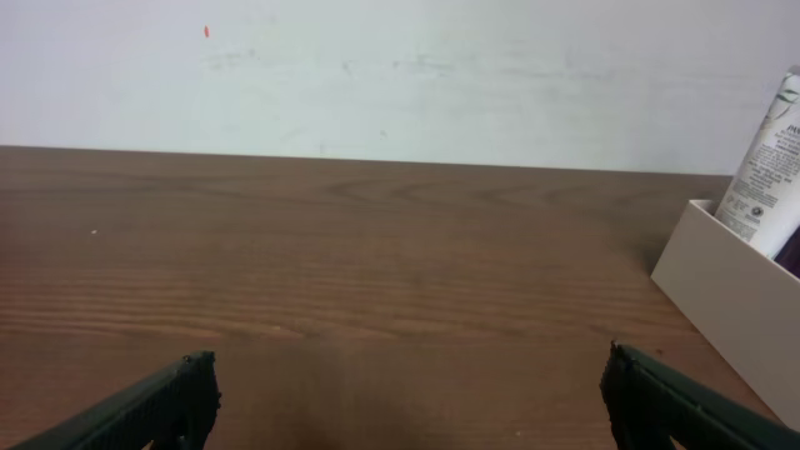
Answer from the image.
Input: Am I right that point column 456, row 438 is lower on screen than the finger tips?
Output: Yes.
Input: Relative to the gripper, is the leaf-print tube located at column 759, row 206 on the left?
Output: no
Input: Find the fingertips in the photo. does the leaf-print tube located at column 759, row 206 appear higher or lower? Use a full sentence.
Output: In the photo, the leaf-print tube located at column 759, row 206 appears higher than the fingertips.
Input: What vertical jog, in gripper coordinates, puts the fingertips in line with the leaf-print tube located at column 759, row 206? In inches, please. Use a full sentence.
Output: The gripper's vertical error to the leaf-print tube located at column 759, row 206, expressed in its own frame, is 2.0 in down.
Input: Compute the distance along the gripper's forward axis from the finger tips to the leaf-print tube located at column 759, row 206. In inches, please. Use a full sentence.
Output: The leaf-print tube located at column 759, row 206 lies ahead of the gripper tips, along the gripper axis, by 8.5 in.
